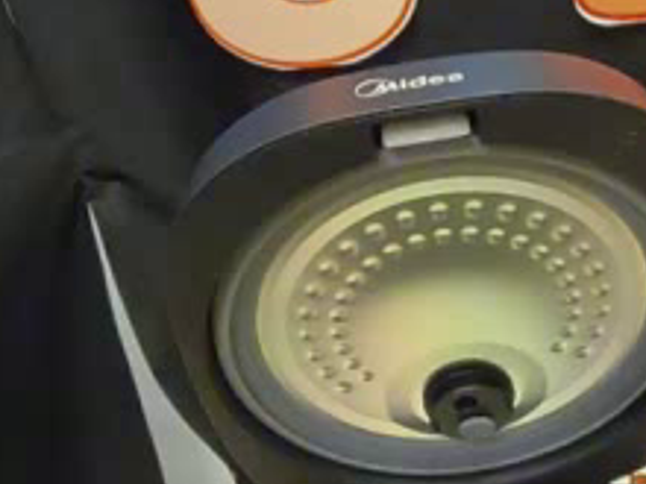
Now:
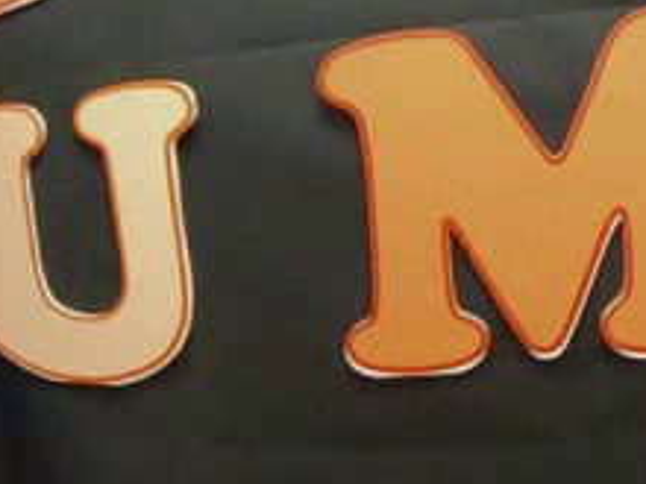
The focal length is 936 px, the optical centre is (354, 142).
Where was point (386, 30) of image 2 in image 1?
out of view
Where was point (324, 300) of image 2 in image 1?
out of view
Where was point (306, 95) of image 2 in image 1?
out of view
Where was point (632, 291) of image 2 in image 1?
out of view
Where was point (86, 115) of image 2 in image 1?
out of view
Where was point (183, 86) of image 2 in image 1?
out of view
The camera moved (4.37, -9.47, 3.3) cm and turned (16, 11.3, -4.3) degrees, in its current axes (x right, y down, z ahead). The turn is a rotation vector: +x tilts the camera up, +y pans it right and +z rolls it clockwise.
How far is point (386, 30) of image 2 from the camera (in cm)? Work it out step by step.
Match in image 1: out of view, so can't triangulate
Depth by eye ≈ 78.2 cm
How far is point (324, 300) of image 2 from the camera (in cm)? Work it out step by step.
Match in image 1: out of view, so can't triangulate
Depth by eye ≈ 77.8 cm
